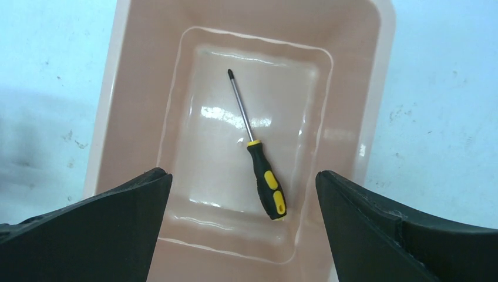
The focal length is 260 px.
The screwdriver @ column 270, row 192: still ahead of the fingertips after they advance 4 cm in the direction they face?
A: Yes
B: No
A
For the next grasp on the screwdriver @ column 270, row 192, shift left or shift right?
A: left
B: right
B
